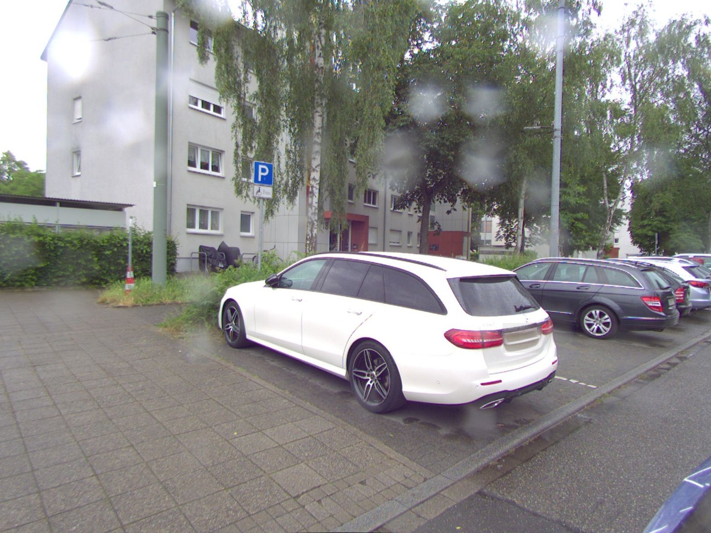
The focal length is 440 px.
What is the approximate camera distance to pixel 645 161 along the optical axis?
1176 inches

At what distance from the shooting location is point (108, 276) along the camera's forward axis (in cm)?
1231

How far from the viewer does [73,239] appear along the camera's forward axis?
38.7 ft

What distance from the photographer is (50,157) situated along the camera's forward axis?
23425mm

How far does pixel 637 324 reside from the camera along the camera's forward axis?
8097 mm

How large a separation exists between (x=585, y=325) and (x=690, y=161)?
26.1 m

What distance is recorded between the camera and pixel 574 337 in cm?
821

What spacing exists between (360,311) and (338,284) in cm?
50

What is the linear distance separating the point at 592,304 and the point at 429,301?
6.05 metres

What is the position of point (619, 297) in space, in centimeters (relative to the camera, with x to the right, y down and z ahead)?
(484, 55, 825)

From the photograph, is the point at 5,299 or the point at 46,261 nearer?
the point at 5,299

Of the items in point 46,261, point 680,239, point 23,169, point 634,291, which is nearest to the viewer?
point 634,291

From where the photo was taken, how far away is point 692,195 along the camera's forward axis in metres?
32.3

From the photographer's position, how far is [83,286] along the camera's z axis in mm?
11951

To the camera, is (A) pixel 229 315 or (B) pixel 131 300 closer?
(A) pixel 229 315

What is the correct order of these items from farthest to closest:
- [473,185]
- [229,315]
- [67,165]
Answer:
[473,185]
[67,165]
[229,315]

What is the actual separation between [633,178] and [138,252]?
2730 cm

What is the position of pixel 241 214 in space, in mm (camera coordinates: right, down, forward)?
(-5673, -2482, 21637)

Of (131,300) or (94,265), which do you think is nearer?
(131,300)

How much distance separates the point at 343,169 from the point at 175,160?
792 cm

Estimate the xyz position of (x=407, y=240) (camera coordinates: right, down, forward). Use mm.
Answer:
(4368, -2098, 37131)

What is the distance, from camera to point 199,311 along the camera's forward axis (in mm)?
7232

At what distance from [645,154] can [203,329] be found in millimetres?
31806
